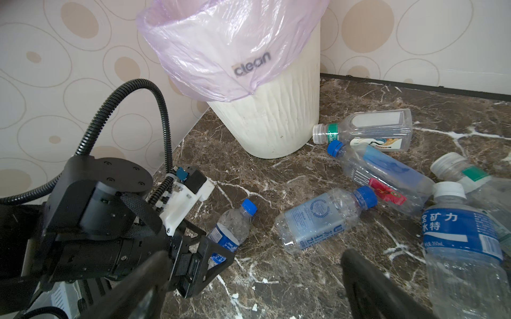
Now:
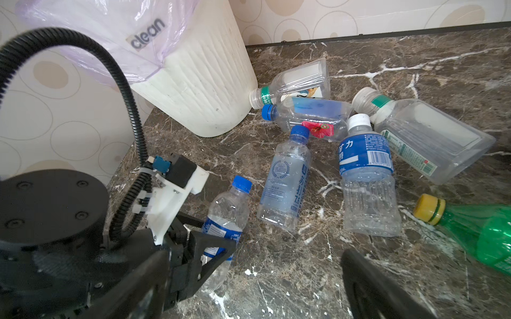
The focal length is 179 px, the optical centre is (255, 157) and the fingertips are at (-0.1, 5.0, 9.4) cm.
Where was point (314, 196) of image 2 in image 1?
[379, 256]
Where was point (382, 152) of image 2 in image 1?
[495, 240]
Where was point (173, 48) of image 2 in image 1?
[270, 79]
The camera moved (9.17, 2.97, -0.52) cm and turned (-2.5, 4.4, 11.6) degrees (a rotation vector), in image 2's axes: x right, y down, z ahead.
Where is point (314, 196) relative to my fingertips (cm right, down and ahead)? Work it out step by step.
Same point in image 1: (379, 256)
Lens distortion: small
Without the rotation = (379, 256) rotated by (2.5, -4.4, -11.6) degrees = (373, 218)
Parallax in x = 373 - 314 = 59 px
Pixels from centre = 373 - 255 = 118 px
Depth = (focal length * move right - pixels from centre * move ahead) / parallax = (179 * 9.17 - 118 * (-0.52)) / 59 = (1641.43 - (-61.36)) / 59 = 1702.79 / 59 = 28.9 cm
Right of the camera ≈ 9.6 cm
Down from the camera ≈ 5.9 cm
Offset = (right, down, depth) - fingertips = (9.6, 5.9, 28.9) - (-0.1, 5.0, 9.4) = (9.7, 0.9, 19.5) cm
Between the fingers? no
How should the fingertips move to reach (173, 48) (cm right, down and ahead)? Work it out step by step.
Same point in image 1: (270, 79)
Lens distortion: small
Without the rotation = (270, 79) rotated by (2.5, -4.4, -11.6) degrees = (239, 70)
Parallax in x = 239 - 173 = 66 px
Pixels from centre = 239 - 255 = -16 px
Depth = (focal length * move right - pixels from centre * move ahead) / parallax = (179 * 9.17 - (-16) * (-0.52)) / 66 = (1641.43 - 8.32) / 66 = 1633.11 / 66 = 24.7 cm
Right of the camera ≈ -11.3 cm
Down from the camera ≈ -14.1 cm
Offset = (right, down, depth) - fingertips = (-11.3, -14.1, 24.7) - (-0.1, 5.0, 9.4) = (-11.2, -19.1, 15.3) cm
Between the fingers? no
